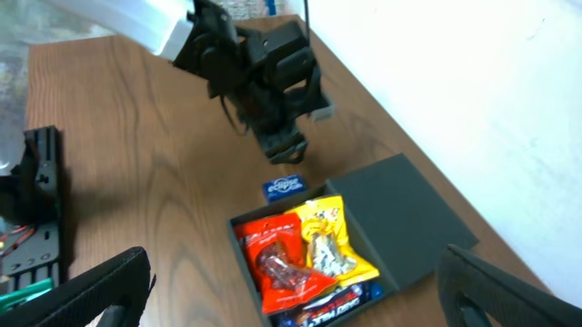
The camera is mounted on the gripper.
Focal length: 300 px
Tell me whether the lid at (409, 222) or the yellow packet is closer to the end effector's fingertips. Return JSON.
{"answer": "yellow packet"}
